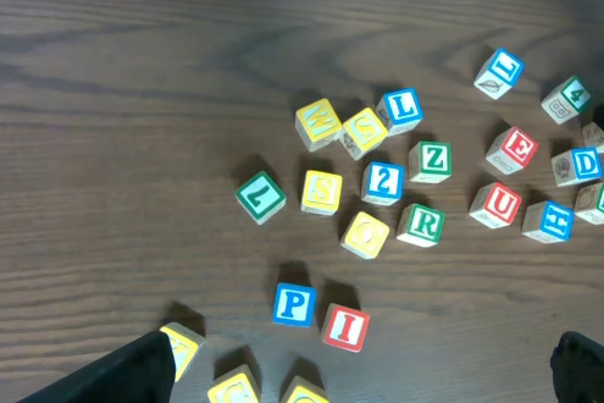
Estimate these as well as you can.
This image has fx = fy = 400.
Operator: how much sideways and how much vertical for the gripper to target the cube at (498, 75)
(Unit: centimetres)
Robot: 13.4 cm right, then 2.6 cm up
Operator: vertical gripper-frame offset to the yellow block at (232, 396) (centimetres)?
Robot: 17.6 cm down
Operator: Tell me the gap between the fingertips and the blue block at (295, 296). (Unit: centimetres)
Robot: approximately 22.3 cm
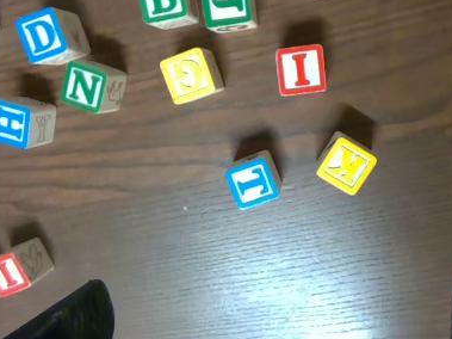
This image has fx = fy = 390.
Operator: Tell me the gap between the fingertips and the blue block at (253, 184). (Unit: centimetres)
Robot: approximately 17.4 cm
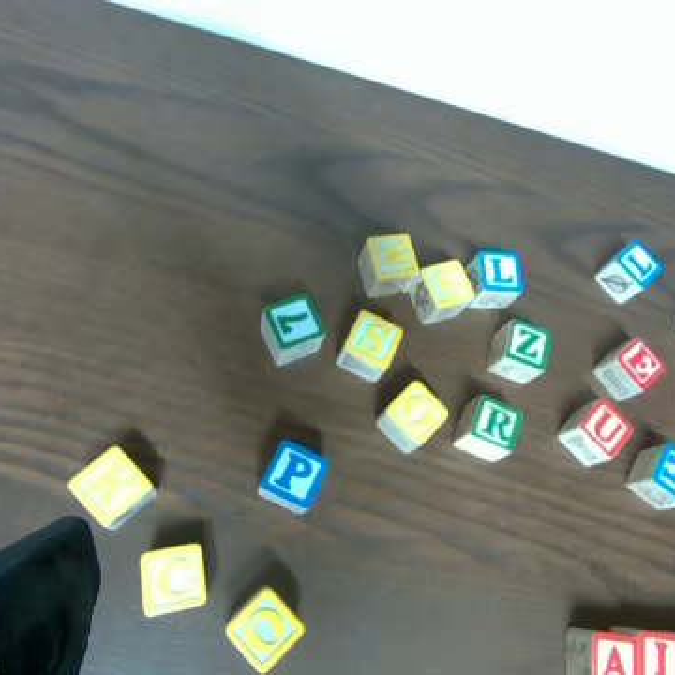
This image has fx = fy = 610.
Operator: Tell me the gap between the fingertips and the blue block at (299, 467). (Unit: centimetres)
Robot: approximately 25.2 cm
